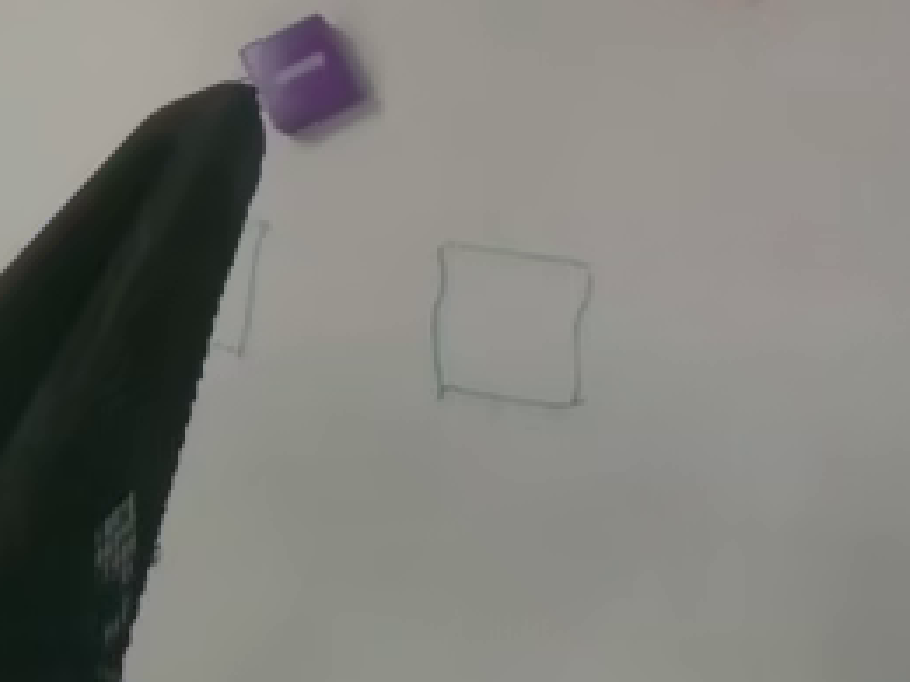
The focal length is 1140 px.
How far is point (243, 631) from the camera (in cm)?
36.1
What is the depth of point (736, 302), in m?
0.376
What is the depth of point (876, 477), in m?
0.367
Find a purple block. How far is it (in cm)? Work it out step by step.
Location: (299, 61)
Endpoints: (284, 33), (325, 122)
Size in pixels = √((325 − 284)² + (122 − 33)²) = 98 px
True size ≈ 3.2 cm
Depth = focal length × true size / size in pixels = 1140 × 3.2 / 98 = 37.2 cm
